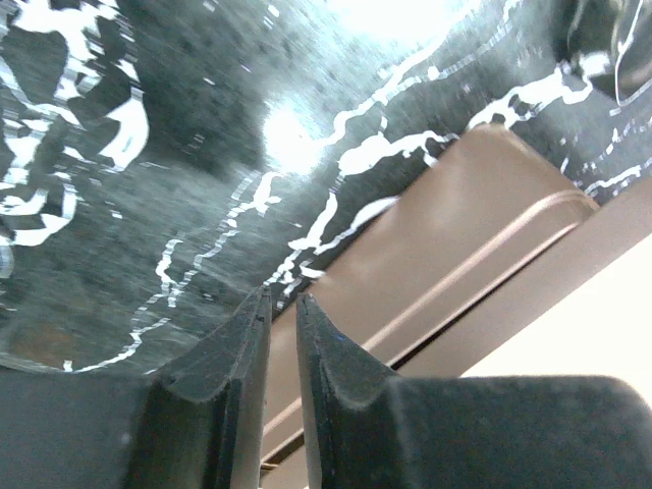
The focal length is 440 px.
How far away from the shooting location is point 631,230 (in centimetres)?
12.2

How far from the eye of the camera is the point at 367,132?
0.170 metres

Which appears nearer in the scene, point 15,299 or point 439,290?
point 439,290

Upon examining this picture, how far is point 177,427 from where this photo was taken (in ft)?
0.137

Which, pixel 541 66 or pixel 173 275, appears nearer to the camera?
pixel 541 66

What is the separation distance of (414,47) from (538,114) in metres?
0.065

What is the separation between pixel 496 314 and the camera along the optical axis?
13.8cm

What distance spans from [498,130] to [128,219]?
14.8 cm

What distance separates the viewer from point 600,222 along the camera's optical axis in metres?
0.127

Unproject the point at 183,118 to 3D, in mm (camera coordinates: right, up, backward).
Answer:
(-49, 43, -148)

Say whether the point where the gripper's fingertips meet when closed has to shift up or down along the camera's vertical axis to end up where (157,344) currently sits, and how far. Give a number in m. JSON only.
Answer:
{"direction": "down", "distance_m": 0.033}

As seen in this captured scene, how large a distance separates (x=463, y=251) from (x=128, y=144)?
121mm

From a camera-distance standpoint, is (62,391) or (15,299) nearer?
(62,391)

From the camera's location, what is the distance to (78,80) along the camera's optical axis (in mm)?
131

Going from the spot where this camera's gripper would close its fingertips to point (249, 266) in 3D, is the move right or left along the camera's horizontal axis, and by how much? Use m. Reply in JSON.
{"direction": "left", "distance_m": 0.020}

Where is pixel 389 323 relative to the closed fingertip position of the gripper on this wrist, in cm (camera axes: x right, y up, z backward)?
(3.8, -1.0, -1.6)

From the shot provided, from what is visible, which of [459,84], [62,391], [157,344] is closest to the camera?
[62,391]

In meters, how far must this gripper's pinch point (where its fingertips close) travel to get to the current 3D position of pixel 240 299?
0.070

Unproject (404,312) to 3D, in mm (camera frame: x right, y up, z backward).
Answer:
(28, -24, -161)

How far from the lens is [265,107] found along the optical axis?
15.3cm

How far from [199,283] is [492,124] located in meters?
0.142

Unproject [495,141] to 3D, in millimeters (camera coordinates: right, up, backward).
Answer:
(63, 39, -171)

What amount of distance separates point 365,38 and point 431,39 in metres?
0.024

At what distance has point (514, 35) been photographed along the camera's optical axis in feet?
0.522

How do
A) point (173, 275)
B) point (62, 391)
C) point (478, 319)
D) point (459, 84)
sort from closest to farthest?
point (62, 391) → point (478, 319) → point (459, 84) → point (173, 275)

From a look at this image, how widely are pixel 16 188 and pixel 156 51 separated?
2.86 inches

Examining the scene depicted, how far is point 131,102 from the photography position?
140 mm
